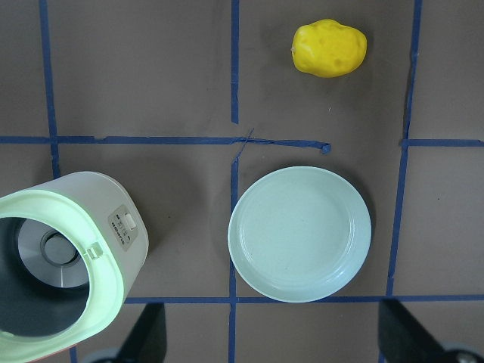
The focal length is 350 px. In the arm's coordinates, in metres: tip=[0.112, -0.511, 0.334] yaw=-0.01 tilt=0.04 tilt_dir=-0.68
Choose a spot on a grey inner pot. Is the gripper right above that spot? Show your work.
Grey inner pot: at (44, 279)
Where the gripper would land: (245, 191)
Offset right in the picture ≈ -0.263 m
Offset up in the picture ≈ -0.103 m
Picture right, in the arm's axes = (cos(yaw), sin(yaw)) = (cos(-0.01), sin(-0.01)) = (1.000, -0.010)
Picture up, in the arm's axes = (-sin(yaw), cos(yaw)) = (0.010, 1.000)
Move = offset right × picture right + offset up × picture up = -0.263 × (1.000, -0.010) + (-0.103) × (0.010, 1.000) = (-0.264, -0.100) m
Goal = tip + move = (0.112, -0.511) + (-0.264, -0.100) = (-0.152, -0.611) m
Length of the move = √((-0.264)² + (-0.100)²) = 0.282 m
Lined up (within 0.02 m)? 0.282 ≥ 0.02, so no
